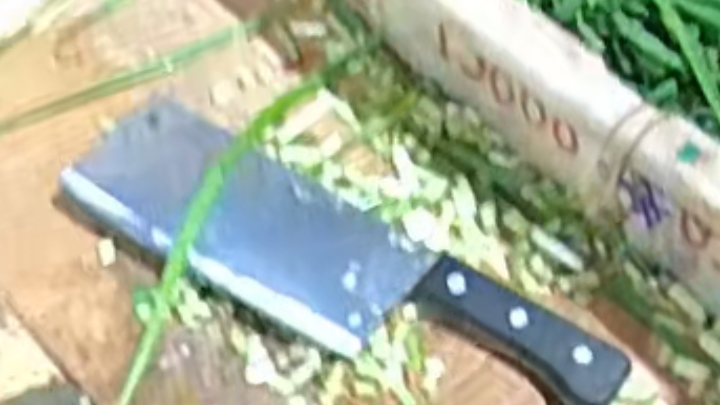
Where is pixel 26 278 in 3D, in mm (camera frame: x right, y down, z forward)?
(-151, 34, 564)

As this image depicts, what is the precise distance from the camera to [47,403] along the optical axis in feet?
1.731

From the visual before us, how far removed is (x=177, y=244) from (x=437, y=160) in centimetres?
12.9

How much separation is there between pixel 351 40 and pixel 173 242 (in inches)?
6.12

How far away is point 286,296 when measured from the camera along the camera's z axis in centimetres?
52.2

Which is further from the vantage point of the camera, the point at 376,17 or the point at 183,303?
the point at 376,17

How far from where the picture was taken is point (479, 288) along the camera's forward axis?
0.510 metres

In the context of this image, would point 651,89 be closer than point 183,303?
No

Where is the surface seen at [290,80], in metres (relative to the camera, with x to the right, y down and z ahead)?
(-0.035, -0.062, 0.615)

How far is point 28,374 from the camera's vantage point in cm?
53.7

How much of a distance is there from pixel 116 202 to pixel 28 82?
0.117 meters

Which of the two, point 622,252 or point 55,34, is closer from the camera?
point 622,252

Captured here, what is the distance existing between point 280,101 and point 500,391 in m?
0.192

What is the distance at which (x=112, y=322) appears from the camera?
0.543m

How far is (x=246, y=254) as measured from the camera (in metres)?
0.537

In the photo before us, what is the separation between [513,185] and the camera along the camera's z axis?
0.566 metres

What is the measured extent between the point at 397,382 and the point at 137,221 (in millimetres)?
141

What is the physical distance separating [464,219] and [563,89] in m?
0.098

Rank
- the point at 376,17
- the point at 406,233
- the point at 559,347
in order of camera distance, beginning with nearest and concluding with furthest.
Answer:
the point at 559,347 → the point at 406,233 → the point at 376,17

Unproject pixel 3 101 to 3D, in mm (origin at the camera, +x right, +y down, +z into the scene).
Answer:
(-179, -51, 627)

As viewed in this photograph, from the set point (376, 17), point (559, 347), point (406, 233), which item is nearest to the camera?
point (559, 347)

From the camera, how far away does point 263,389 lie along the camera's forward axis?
0.514m

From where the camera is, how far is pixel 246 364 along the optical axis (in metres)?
0.521
